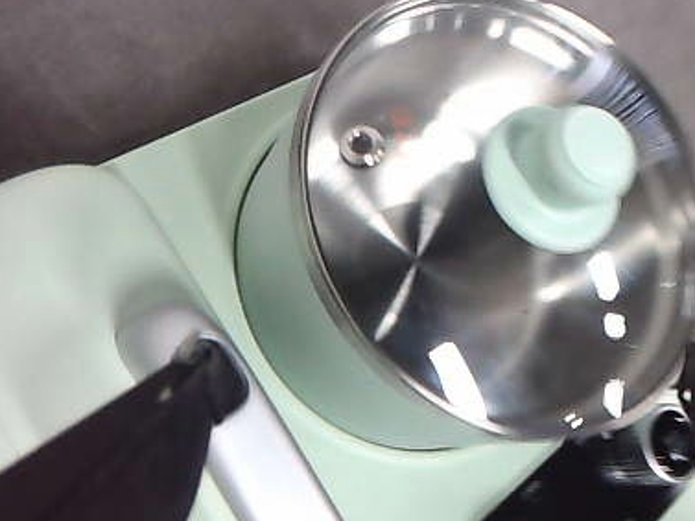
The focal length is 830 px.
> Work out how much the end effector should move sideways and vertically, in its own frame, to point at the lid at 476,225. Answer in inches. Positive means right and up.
[0.3, -1.5]
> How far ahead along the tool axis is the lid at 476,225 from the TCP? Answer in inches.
5.4
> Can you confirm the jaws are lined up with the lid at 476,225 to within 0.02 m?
no
